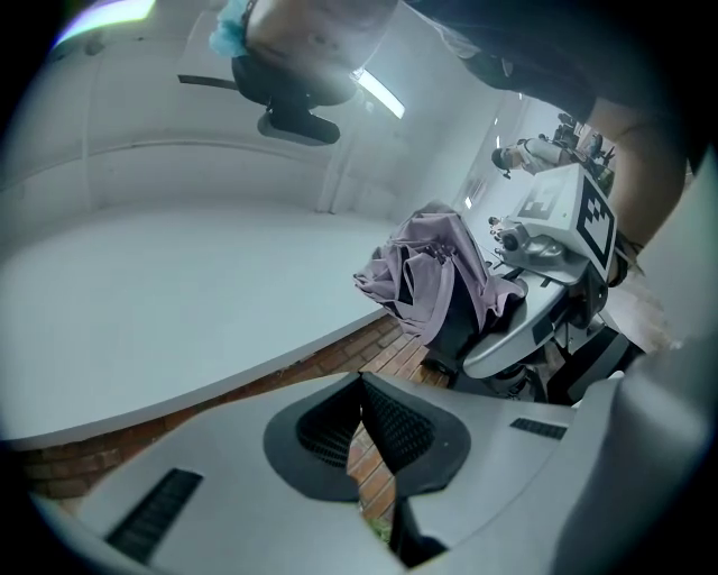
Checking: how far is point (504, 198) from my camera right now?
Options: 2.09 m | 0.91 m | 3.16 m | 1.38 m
3.16 m

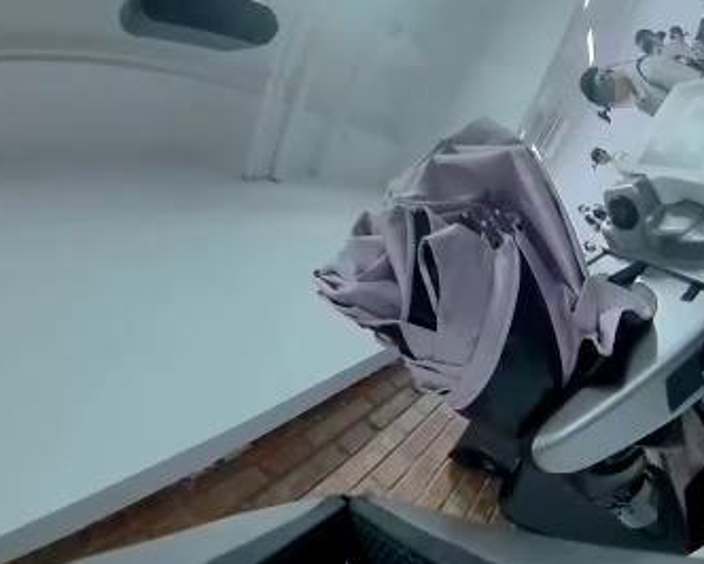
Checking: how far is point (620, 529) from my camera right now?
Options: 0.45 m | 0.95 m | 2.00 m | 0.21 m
0.45 m

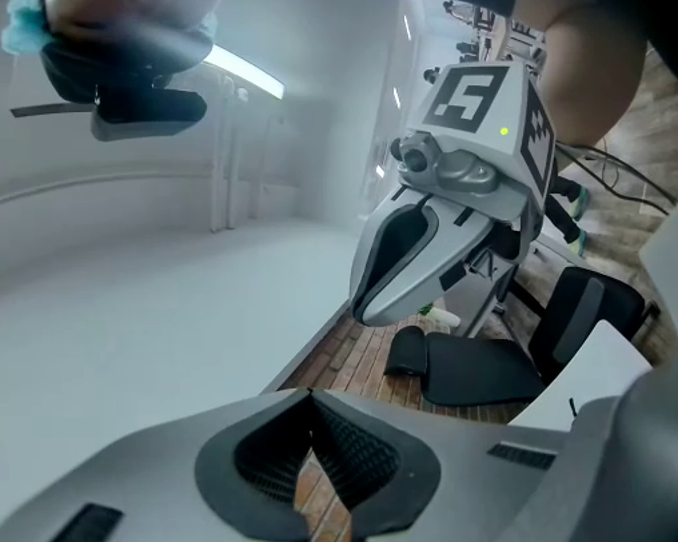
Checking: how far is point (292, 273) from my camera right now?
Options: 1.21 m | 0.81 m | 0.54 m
1.21 m

